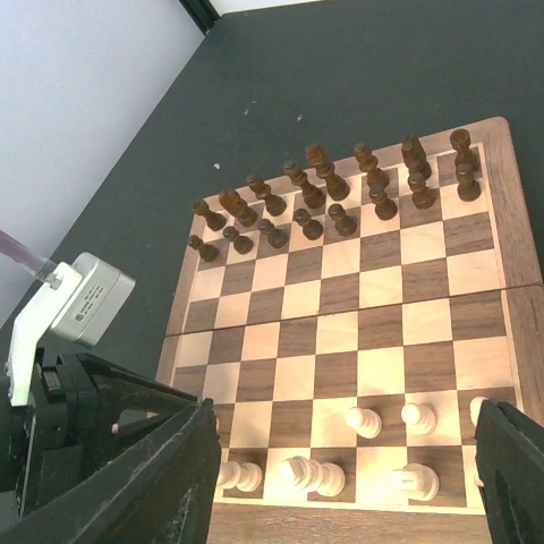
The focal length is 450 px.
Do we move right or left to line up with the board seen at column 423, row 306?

Right for the board seen at column 423, row 306.

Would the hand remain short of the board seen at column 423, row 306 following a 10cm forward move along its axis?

yep

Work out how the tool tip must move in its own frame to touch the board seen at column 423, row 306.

You'd move 5.1cm right, 7.1cm down and 17.5cm forward.

